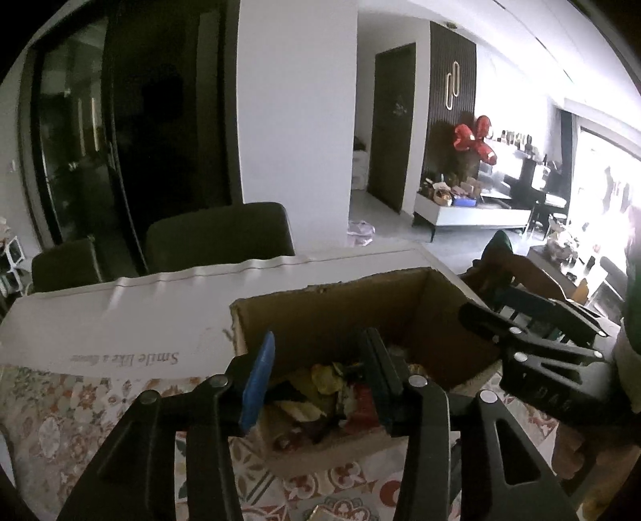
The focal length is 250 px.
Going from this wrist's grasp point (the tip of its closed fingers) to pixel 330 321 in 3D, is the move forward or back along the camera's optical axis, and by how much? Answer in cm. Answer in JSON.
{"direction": "forward", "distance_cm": 13.4}

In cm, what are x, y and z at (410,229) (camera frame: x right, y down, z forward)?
(97.5, -45.9, 244.9)

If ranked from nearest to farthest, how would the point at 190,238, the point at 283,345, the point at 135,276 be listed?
the point at 283,345 → the point at 190,238 → the point at 135,276

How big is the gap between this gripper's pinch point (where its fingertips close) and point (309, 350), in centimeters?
16.5

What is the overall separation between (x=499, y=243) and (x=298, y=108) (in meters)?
1.03

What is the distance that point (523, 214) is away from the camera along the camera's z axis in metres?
2.39

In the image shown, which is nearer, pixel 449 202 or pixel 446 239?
pixel 449 202

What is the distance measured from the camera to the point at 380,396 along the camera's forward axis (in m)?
0.08

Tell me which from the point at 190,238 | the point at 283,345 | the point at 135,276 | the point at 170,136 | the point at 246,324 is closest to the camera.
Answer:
the point at 246,324

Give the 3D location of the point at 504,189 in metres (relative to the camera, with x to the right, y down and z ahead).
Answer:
(2.517, -1.120, 2.474)

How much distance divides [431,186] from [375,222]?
0.72 metres

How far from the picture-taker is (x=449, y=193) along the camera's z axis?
6.481 feet

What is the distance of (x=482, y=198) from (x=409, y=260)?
2577 millimetres

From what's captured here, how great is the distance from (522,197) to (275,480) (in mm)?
3886

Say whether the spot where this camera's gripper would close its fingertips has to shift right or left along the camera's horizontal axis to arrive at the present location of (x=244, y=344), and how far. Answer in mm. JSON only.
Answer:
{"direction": "left", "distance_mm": 68}

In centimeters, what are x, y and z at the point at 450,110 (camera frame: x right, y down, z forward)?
(133.2, -162.9, 180.6)

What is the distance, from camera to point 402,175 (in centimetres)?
254.2

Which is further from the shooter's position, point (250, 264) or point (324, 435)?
point (250, 264)

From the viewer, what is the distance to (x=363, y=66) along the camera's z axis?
2605mm

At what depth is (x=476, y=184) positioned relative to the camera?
82.46 inches

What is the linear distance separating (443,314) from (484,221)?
2665 mm

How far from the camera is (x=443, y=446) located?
4.6 centimetres

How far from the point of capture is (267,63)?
2.691 feet

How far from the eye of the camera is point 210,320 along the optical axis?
39.8 centimetres

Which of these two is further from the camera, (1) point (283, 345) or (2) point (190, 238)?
(2) point (190, 238)

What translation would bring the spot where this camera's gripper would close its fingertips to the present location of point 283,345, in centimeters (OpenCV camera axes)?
(-3.7, 4.6, 13.4)

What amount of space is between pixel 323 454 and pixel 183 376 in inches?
10.40
